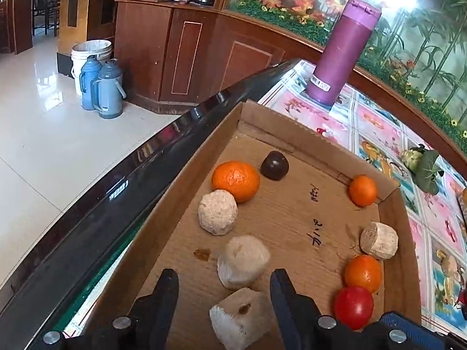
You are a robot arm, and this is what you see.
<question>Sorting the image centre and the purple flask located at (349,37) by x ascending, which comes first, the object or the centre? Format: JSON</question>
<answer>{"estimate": "the centre"}</answer>
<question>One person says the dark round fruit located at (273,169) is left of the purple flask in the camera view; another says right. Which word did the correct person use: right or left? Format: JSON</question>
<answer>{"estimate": "left"}</answer>
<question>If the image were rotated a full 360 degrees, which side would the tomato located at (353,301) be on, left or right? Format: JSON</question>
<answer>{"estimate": "right"}</answer>
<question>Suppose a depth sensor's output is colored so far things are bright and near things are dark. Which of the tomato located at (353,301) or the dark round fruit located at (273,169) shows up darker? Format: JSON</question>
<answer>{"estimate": "the tomato"}</answer>
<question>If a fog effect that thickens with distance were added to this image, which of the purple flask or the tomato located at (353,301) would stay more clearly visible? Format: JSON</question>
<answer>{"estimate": "the tomato"}</answer>
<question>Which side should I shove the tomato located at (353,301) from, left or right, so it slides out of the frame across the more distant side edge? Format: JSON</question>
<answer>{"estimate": "right"}</answer>
